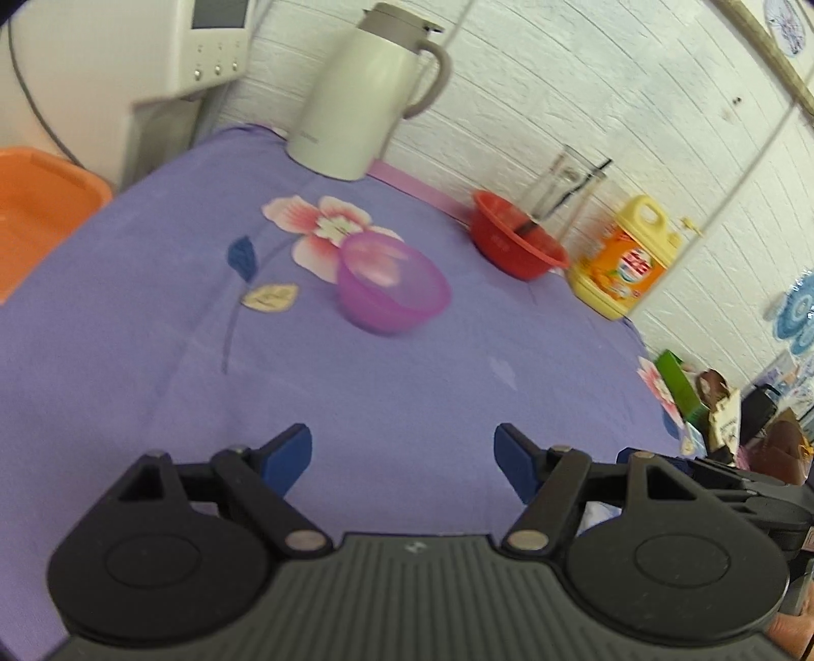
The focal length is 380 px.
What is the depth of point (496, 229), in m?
0.514
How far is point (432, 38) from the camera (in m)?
0.457
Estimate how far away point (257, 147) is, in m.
0.441
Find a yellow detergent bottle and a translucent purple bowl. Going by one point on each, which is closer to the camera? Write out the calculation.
Yellow detergent bottle: at (637, 246), depth: about 58.6 cm
Translucent purple bowl: at (411, 285), depth: about 35.9 cm
Depths: 35.9 < 58.6
Answer: translucent purple bowl
